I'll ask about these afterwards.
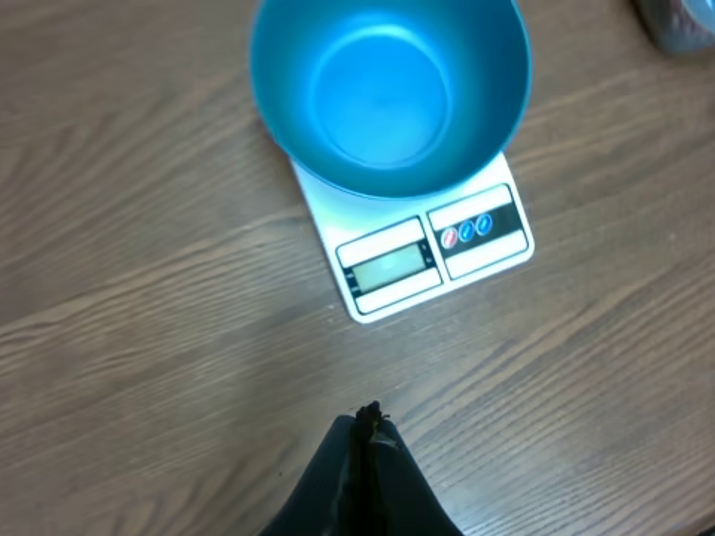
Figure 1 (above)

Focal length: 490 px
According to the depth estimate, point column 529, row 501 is 37 cm from the camera.
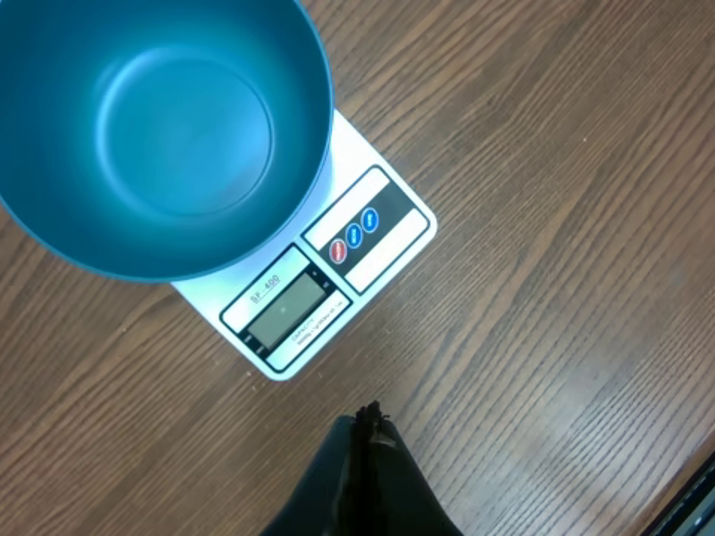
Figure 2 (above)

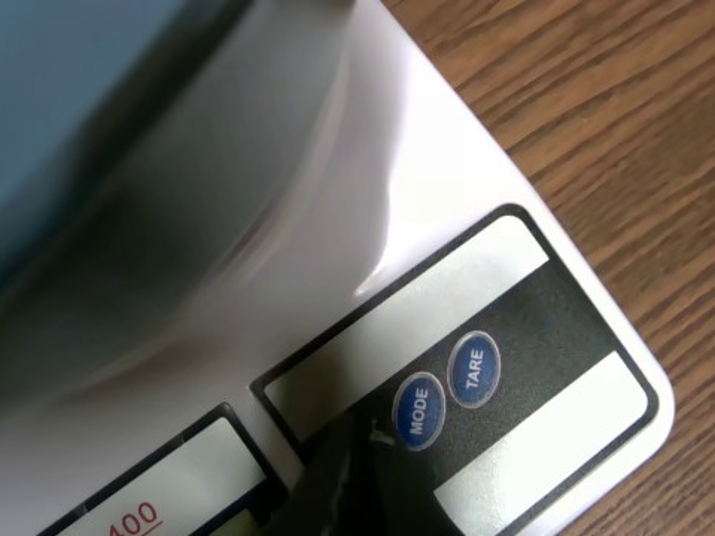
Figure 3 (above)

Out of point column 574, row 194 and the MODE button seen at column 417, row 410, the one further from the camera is point column 574, row 194.
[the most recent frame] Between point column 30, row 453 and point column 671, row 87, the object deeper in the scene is point column 671, row 87.
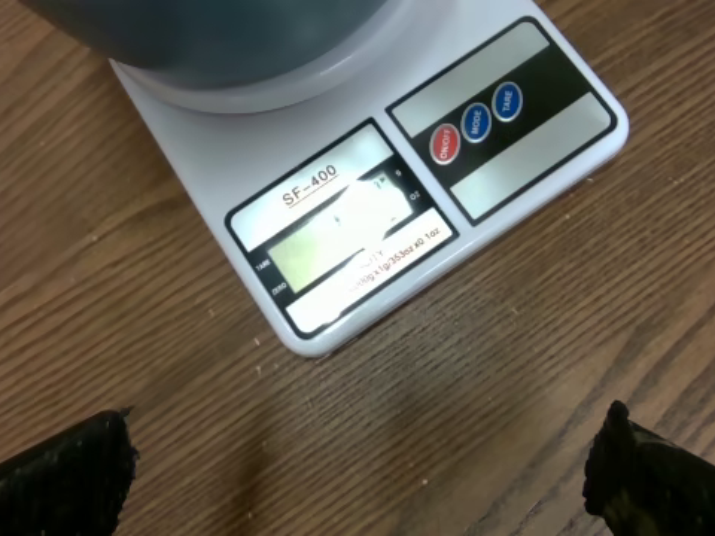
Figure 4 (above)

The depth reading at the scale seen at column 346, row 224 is 18 cm.
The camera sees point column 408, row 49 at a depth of 18 cm.
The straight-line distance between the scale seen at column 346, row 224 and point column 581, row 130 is 9 cm.
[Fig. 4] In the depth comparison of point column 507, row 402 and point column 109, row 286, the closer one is point column 507, row 402.
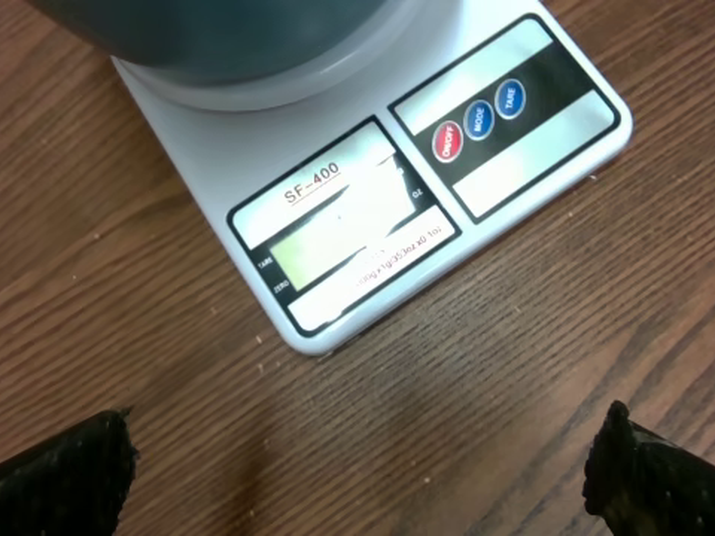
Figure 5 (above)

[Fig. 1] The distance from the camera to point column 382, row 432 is 8 cm.
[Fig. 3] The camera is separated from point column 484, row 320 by 10 cm.
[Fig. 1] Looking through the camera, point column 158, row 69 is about 38 cm away.
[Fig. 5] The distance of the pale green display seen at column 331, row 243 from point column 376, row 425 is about 7 cm.
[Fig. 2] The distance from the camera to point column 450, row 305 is 33 cm.
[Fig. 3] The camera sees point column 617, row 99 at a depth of 13 cm.
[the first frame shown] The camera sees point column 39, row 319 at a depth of 36 cm.
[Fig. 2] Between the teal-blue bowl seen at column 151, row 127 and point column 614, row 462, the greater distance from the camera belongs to point column 614, row 462.
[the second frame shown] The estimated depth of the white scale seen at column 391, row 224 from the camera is 32 cm.
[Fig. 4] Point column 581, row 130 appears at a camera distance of 18 cm.
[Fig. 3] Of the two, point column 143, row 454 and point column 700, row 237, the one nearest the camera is point column 143, row 454.
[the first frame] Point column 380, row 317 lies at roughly 37 cm from the camera.
